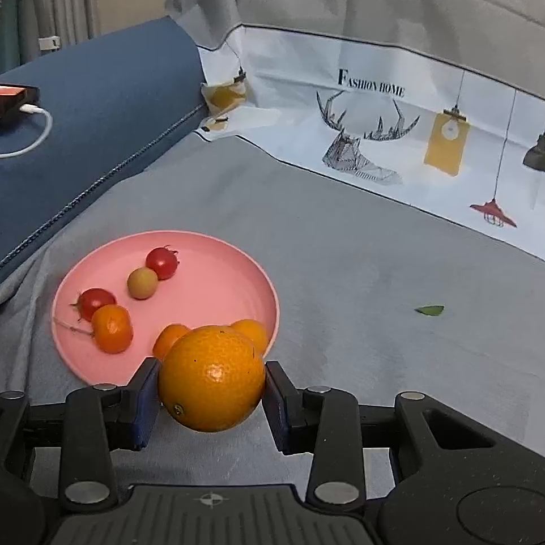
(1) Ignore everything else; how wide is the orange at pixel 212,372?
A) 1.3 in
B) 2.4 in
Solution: A
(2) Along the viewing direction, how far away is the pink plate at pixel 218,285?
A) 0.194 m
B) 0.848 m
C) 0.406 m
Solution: C
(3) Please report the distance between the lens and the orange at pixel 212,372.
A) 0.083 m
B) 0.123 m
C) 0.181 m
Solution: B
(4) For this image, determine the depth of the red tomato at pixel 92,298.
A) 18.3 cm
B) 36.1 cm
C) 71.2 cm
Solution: B
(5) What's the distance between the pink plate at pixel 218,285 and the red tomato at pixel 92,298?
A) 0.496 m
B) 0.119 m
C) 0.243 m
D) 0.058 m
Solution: B
